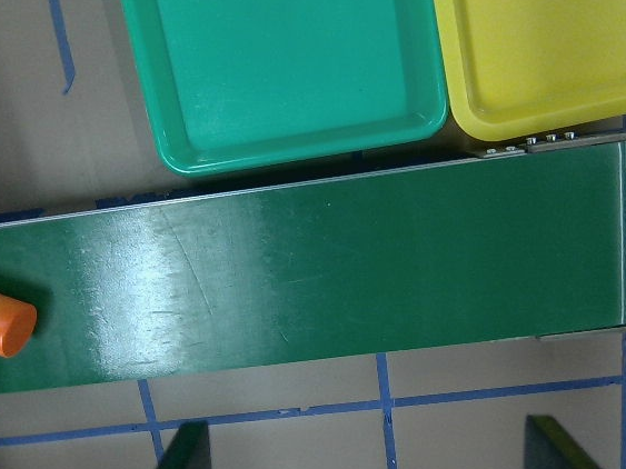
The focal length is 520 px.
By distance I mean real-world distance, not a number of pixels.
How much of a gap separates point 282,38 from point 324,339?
0.258 metres

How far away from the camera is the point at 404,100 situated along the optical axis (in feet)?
1.476

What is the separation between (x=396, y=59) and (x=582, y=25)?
156 millimetres

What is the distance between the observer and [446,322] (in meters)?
0.424

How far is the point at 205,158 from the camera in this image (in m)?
0.461

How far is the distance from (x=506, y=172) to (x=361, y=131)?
12.6cm

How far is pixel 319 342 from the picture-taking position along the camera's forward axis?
0.435 m

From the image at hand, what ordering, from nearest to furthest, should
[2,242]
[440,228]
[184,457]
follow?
[184,457] < [440,228] < [2,242]

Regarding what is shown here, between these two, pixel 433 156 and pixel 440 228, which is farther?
pixel 433 156

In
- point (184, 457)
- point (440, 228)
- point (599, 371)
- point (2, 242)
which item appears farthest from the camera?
point (599, 371)

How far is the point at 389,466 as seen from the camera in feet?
1.766

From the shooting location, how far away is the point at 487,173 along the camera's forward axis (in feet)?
1.291

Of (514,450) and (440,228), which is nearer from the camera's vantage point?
(440,228)

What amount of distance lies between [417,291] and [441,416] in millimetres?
178

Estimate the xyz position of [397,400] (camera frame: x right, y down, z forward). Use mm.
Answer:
(86, 168, 519)

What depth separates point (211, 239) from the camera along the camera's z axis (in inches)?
16.59

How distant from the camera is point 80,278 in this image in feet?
1.435

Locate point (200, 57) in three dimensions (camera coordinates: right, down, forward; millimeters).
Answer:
(-97, -153, 452)

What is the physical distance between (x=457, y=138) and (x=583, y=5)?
0.145 meters

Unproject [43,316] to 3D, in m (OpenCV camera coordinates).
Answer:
(-0.231, 0.070, 0.448)

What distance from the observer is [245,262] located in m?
0.424

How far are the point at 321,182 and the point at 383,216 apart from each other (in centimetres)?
5.5
